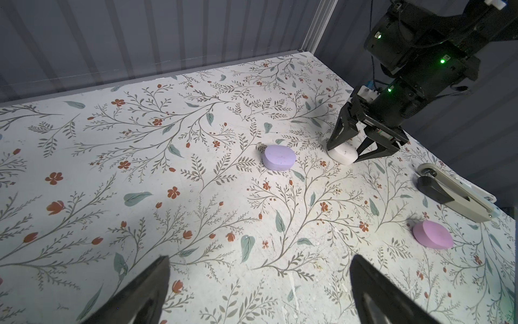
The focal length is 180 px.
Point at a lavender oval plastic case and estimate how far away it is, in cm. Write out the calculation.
Position in the image: (279, 158)
Edges: (262, 157), (296, 157)
Size in the image = 296 - 262 = 34 px
Real size ≈ 6.2 cm
Distance = focal length * real size / size in the image = 180 * 6.2 / 34 = 32.8 cm
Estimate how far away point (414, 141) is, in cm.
51.1
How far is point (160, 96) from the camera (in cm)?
35.5
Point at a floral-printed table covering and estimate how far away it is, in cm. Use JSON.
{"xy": [135, 177], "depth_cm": 26.1}
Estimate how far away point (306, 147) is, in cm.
38.6
